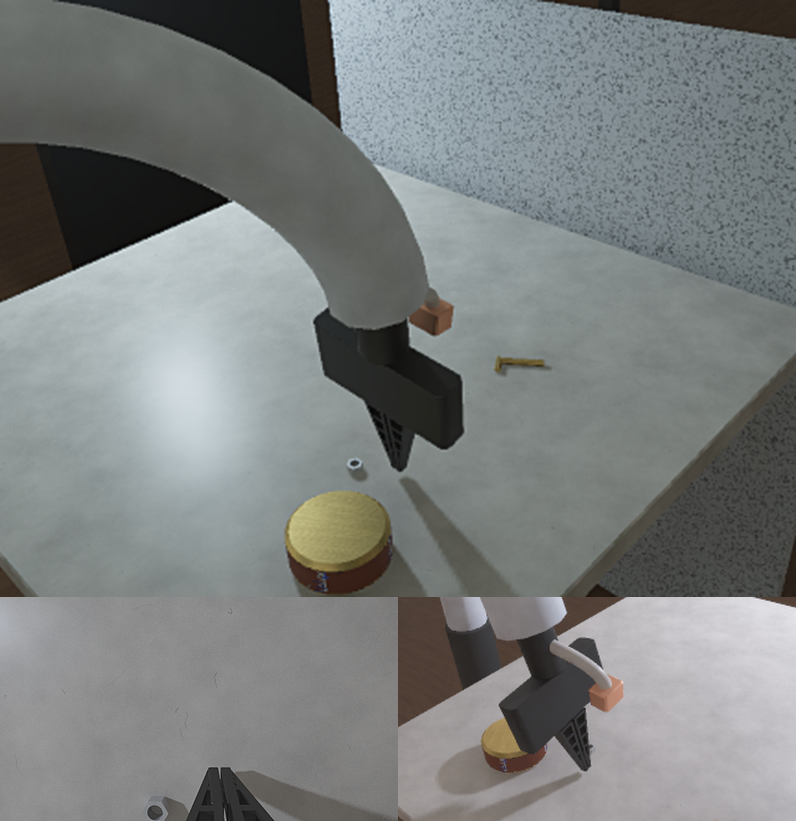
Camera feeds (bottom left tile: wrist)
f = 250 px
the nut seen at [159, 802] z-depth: 13 cm.
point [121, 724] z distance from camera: 14 cm.
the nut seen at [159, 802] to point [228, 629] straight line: 10 cm.
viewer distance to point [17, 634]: 14 cm.
